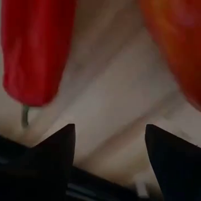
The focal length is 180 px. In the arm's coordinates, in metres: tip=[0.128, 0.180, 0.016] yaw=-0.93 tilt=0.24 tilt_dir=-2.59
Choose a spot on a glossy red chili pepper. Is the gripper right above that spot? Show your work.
Glossy red chili pepper: at (35, 47)
Spot straight below the gripper: (111, 98)
Offset right in the image ~ -0.038 m
Offset up in the image ~ 0.051 m
Image right, in the arm's axes = (cos(yaw), sin(yaw)) = (cos(-0.93), sin(-0.93)) = (0.598, -0.802)
Image up, in the arm's axes = (-sin(yaw), cos(yaw)) = (0.802, 0.598)
Move = offset right * image right + offset up * image up = -0.038 * (0.598, -0.802) + 0.051 * (0.802, 0.598) = (0.018, 0.061) m
New position = tip + move = (0.128, 0.180) + (0.018, 0.061) = (0.146, 0.241) m
Distance to move = sqrt(0.018**2 + 0.061**2) = 0.064 m
Lined up (within 0.02 m)? 0.064 >= 0.02, so no
